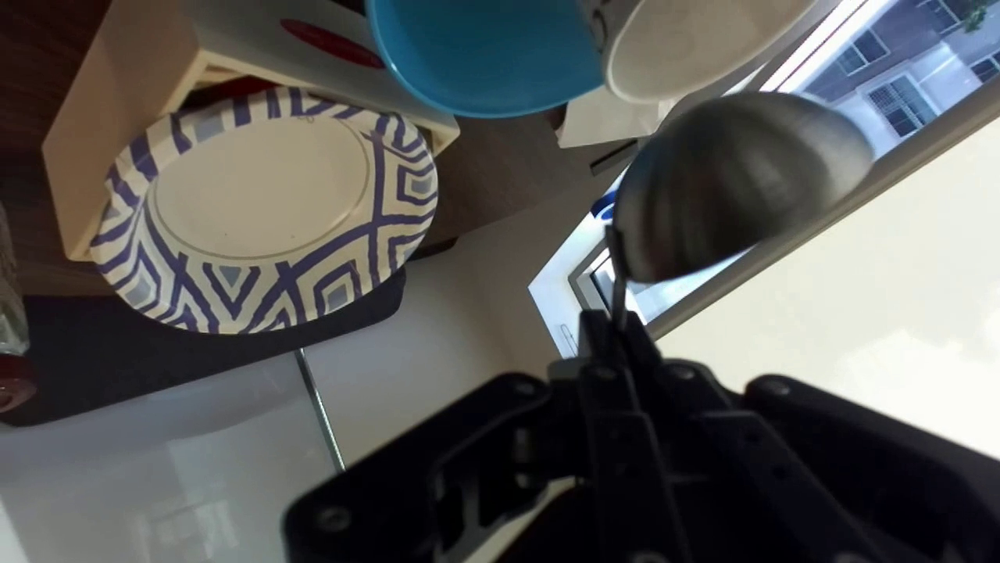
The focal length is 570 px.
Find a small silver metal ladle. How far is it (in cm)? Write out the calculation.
Position in the image: (743, 187)
Endpoints: (697, 104), (762, 241)
Size in pixels = sqrt((762 - 697)**2 + (241 - 104)**2) = 152 px
Physical size ~ 3.5 cm
Depth = focal length * physical size / size in pixels = 570 * 3.5 / 152 = 13.1 cm
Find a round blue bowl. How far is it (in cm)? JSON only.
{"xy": [491, 55], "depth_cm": 27.9}
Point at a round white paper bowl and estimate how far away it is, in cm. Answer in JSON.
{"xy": [391, 233], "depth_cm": 30.2}
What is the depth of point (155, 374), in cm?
135.6
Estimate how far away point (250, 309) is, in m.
0.29
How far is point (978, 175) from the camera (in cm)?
65.8
